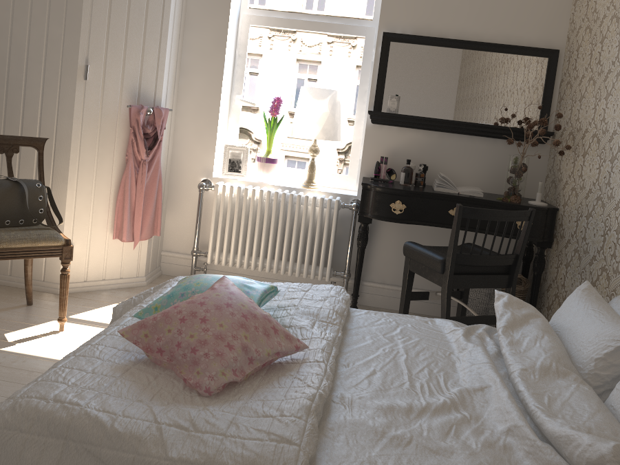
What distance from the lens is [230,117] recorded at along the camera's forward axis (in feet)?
13.6

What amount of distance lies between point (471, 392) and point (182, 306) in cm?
81

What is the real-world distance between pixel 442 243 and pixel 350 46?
1419 millimetres

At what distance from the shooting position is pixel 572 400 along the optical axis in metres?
1.63

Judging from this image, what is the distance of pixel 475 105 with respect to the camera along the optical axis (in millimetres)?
3680

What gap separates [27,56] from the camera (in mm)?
3282

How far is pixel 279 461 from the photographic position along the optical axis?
4.12ft

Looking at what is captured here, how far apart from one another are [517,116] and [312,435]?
2872 millimetres

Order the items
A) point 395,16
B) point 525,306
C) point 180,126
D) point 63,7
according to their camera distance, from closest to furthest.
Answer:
1. point 525,306
2. point 63,7
3. point 395,16
4. point 180,126

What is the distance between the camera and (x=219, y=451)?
50.4 inches

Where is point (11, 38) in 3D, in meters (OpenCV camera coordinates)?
(-1.67, -1.08, 3.27)

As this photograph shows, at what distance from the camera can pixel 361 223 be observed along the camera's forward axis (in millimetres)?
3569

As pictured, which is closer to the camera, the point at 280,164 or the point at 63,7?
the point at 63,7

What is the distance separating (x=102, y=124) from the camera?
11.2ft

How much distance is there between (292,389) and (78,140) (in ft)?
7.91

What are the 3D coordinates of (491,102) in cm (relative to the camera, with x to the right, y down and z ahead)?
(111, -79, 367)

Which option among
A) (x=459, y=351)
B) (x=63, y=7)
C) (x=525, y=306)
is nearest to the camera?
(x=459, y=351)

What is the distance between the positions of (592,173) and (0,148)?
2.96 metres

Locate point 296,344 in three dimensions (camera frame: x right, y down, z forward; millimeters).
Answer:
(-36, 305, 1710)

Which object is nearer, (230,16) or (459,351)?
(459,351)

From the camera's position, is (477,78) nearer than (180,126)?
Yes

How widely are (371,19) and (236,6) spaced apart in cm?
90

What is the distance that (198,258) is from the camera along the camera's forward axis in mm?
4047
